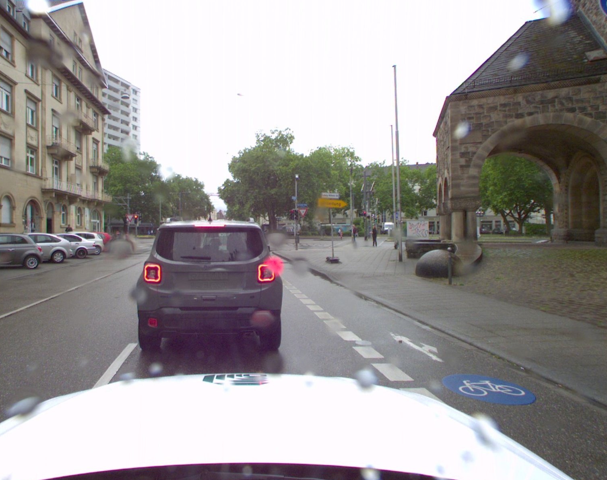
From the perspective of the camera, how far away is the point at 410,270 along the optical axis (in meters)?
13.3

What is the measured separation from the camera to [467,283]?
1088 centimetres

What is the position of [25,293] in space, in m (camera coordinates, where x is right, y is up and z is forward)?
(-7.27, -1.40, 9.02)

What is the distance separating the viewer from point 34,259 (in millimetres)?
14870

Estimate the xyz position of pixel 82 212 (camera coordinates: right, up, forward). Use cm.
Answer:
(-2228, 268, 3540)

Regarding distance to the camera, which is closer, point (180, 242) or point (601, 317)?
point (180, 242)

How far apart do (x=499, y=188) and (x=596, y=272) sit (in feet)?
189

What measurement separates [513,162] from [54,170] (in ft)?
201

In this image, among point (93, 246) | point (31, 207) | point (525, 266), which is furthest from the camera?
point (31, 207)

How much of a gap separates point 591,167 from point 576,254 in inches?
278

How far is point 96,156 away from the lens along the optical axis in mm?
40158

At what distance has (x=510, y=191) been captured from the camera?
211 feet

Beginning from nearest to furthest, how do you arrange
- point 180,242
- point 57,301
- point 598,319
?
point 180,242
point 598,319
point 57,301

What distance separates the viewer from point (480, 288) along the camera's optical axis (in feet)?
33.2

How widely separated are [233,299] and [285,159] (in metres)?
69.7

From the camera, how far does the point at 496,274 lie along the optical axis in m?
11.9

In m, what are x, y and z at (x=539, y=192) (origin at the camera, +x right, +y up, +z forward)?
(35.38, 7.54, 69.15)

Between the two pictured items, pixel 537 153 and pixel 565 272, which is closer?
pixel 565 272

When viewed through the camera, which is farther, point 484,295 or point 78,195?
point 78,195

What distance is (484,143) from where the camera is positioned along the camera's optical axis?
17373 millimetres

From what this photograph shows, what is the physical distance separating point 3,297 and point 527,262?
1491 centimetres

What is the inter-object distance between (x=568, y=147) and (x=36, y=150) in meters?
32.5

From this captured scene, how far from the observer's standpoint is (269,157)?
237 feet
